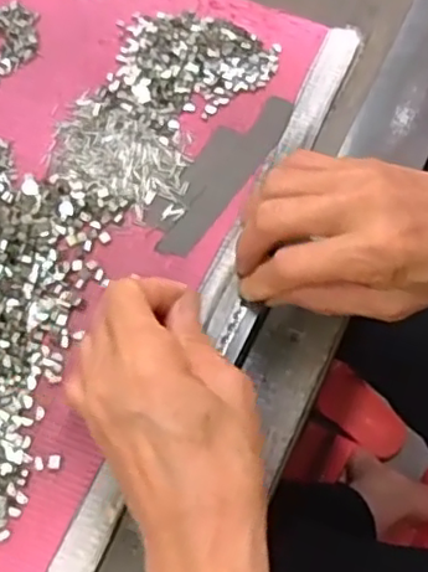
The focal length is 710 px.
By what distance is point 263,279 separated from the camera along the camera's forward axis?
13.60 inches

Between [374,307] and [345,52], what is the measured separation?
189 mm

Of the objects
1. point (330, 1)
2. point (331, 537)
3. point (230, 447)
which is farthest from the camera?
point (331, 537)

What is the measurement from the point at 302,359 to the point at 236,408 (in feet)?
0.33

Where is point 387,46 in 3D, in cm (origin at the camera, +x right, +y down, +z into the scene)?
(11.4, -15.8, 45.8)

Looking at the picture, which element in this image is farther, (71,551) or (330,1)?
(330,1)

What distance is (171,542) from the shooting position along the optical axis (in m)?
0.28

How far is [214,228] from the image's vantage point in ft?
1.34

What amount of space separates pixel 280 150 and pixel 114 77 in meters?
0.12

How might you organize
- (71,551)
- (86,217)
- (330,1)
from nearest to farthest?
(71,551), (86,217), (330,1)

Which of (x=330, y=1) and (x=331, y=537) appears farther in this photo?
(x=331, y=537)

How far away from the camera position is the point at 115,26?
461 millimetres

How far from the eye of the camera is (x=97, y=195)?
0.41 metres

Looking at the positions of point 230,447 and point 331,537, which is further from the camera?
point 331,537

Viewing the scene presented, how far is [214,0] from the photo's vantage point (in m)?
0.47

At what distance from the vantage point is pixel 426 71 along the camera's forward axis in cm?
44.3

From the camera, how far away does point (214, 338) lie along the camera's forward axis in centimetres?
36.4

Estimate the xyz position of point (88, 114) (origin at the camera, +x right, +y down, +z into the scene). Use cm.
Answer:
(-7.8, -10.7, 43.6)

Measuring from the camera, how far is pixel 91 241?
0.40 metres

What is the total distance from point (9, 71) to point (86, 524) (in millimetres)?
282

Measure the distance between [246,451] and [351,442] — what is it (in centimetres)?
77.6

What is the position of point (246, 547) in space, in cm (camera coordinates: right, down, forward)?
(1.2, 9.7, 27.7)

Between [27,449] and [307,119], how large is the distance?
247mm
